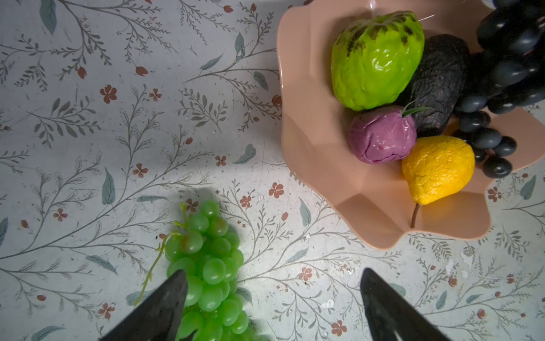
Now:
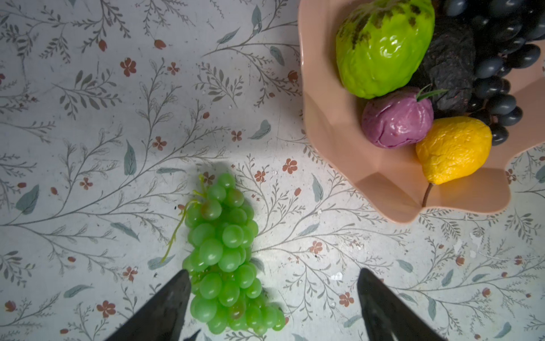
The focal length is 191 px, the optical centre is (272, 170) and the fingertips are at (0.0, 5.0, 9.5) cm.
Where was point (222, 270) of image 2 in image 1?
[202, 309]
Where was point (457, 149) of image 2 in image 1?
[440, 170]
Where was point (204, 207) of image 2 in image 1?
[184, 240]
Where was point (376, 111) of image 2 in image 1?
[363, 123]
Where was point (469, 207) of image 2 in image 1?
[450, 232]
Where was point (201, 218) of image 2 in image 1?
[180, 251]
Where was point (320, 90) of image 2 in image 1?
[303, 110]
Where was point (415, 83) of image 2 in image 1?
[402, 103]
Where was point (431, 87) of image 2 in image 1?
[415, 103]
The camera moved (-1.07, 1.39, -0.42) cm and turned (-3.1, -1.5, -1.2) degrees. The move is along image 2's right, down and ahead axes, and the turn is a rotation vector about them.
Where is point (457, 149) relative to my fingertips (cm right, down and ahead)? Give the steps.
Same point in image 1: (440, 170)
Lens distortion: small, but non-square pixels can throw off triangulation
Depth by eye ≈ 16.4 cm
Right of the camera ≈ 16.0 cm
Down from the camera ≈ -1.6 cm
From the fingertips = (right, down, depth) - fingertips = (16.0, -1.6, 16.4) - (0.0, 5.0, 9.5) = (16.0, -6.6, 6.9) cm
Is that point where the fingertips would close? no
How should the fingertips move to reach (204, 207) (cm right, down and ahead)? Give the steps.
Same point in image 1: (184, 240)
Lens distortion: small, but non-square pixels can throw off triangulation
Depth by eye ≈ 16.8 cm
Right of the camera ≈ -5.9 cm
Down from the camera ≈ 3.1 cm
From the fingertips = (right, down, depth) - fingertips = (-5.9, 3.1, 16.8) - (0.0, 5.0, 9.5) = (-5.9, -1.9, 7.3) cm
Is that point where the fingertips would close? no
